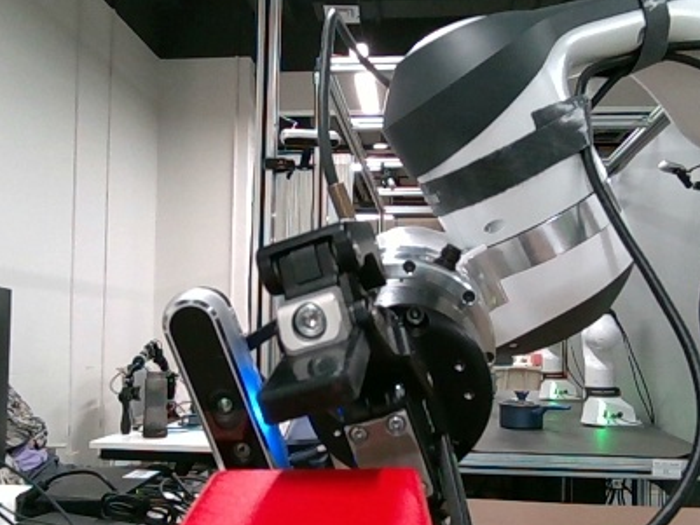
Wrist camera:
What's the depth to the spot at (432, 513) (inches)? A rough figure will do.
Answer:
The spot at (432, 513) lies at roughly 10 inches from the camera.
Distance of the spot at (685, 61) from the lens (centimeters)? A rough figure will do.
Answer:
The camera is separated from the spot at (685, 61) by 41 centimeters.
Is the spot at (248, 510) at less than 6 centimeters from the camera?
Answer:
No
